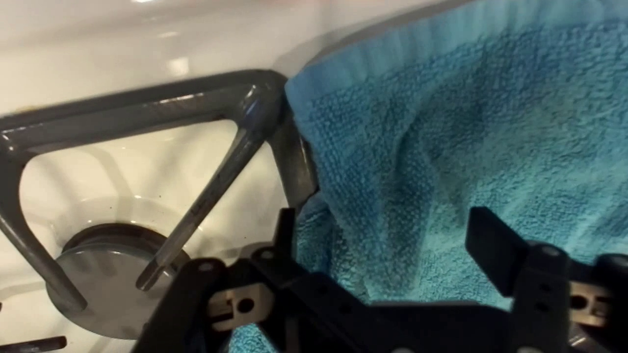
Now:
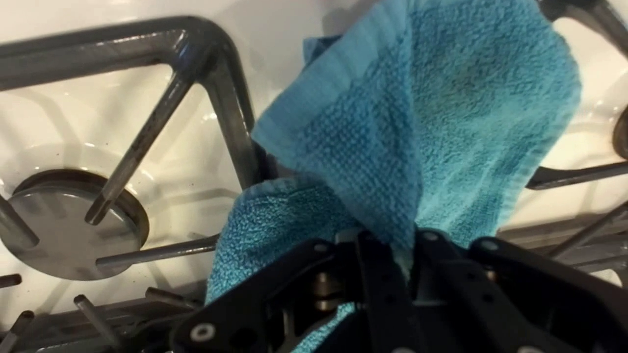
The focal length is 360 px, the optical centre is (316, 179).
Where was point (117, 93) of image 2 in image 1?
[173, 146]
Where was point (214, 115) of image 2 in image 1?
[276, 172]
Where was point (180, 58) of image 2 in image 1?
[247, 115]
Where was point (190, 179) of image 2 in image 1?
[243, 233]
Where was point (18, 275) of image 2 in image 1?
[64, 338]
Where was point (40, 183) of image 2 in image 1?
[91, 238]
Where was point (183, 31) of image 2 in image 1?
[253, 87]
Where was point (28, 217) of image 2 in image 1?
[77, 275]
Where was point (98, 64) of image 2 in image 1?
[161, 122]
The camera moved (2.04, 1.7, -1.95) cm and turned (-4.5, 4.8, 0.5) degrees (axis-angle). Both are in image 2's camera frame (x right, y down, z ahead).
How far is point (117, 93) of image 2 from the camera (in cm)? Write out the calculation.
In image 1: (173, 146)
Lens distortion: small
Without the rotation = (173, 146) rotated by (4.5, -4.8, -0.5) degrees = (135, 117)
Parallax in y = 117 - 93 = 24 px
Pixels from centre = 117 - 179 = -62 px
Depth = (focal length × move down - pixels from centre × move ahead) / parallax = (360 × 1.7 - (-62) × (-1.95)) / 24 = (612 - 120.9) / 24 = 491.1 / 24 = 20.5 cm
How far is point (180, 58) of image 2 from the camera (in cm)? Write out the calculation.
In image 1: (247, 115)
Lens distortion: small
Without the rotation = (247, 115) rotated by (4.5, -4.8, -0.5) degrees = (213, 84)
Parallax in x = 213 - 180 = 33 px
Pixels from centre = 213 - 316 = -103 px
Depth = (focal length × move right - pixels from centre × move ahead) / parallax = (360 × 2.04 - (-103) × (-1.95)) / 33 = (734.4 - 200.85) / 33 = 533.55 / 33 = 16.2 cm
